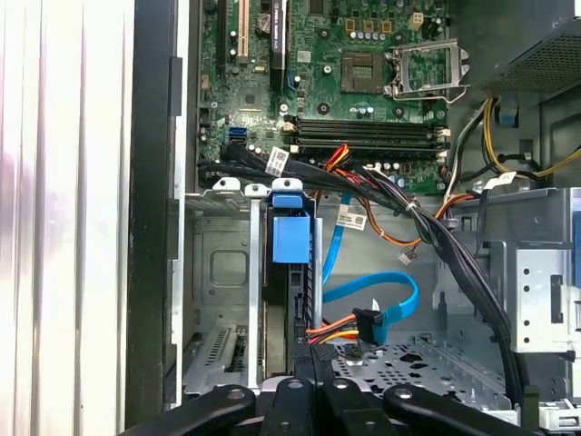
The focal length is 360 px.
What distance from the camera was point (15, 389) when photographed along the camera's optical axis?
34.3 cm

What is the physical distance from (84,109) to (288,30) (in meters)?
0.217

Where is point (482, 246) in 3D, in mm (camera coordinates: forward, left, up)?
(298, -162, -21)

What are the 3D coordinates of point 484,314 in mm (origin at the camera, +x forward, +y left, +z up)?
(242, -133, -63)

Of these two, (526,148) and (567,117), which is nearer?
(567,117)

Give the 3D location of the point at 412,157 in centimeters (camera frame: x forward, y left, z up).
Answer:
(35.6, -12.3, 6.4)

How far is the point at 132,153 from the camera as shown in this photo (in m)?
0.184

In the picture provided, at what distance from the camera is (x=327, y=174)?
27.4 cm

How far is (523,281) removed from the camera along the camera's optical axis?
0.210 m

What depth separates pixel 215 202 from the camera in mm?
248

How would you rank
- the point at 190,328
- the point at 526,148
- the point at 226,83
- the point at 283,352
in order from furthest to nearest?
the point at 526,148
the point at 226,83
the point at 190,328
the point at 283,352

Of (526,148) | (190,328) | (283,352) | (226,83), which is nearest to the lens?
(283,352)

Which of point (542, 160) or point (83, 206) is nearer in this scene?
point (83, 206)

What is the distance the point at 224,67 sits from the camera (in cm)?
34.1

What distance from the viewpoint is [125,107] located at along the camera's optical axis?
358 mm

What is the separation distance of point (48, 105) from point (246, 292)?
0.881 ft

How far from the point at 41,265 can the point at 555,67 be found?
48.9 cm

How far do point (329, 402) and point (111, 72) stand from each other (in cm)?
37.3

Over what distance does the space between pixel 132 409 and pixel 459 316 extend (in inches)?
11.21

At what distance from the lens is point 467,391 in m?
0.253

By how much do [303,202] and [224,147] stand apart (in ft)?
0.418

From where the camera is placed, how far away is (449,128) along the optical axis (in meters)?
0.342

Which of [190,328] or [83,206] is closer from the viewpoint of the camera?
[190,328]
